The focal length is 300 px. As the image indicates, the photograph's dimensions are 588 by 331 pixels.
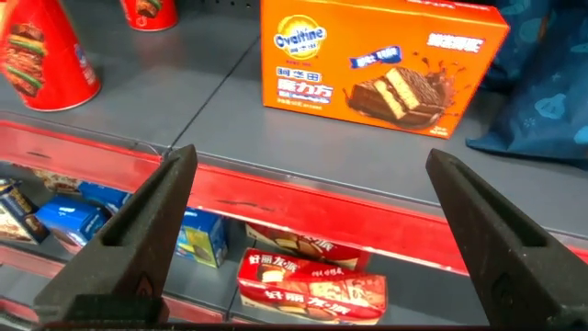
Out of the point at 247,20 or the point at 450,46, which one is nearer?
the point at 450,46

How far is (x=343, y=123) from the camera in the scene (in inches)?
11.29

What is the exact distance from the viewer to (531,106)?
24.2 cm

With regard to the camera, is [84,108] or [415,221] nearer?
[415,221]

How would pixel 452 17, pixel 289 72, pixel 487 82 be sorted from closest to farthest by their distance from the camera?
1. pixel 452 17
2. pixel 289 72
3. pixel 487 82

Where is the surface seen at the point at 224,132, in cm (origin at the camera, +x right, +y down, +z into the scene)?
(-6.2, -2.9, 27.3)

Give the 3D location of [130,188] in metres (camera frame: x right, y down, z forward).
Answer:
(-0.151, 0.021, 0.278)

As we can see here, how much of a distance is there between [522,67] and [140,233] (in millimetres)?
379

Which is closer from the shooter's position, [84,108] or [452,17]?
[452,17]

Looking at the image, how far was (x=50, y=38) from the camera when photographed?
0.253m

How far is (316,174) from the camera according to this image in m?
0.241

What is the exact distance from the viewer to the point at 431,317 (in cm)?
54.9

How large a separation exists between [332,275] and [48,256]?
0.551 m

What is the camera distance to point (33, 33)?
0.800ft

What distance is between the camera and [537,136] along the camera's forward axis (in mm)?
239

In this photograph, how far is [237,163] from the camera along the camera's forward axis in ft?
0.811

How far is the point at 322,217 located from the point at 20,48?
0.935 ft

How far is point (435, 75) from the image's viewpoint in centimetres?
23.9

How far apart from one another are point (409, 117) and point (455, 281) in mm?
477

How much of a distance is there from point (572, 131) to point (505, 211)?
20.8 cm

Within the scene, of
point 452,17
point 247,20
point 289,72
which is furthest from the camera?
point 247,20

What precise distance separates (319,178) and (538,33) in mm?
261

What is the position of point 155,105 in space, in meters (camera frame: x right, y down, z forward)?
(-0.138, -0.060, 0.301)
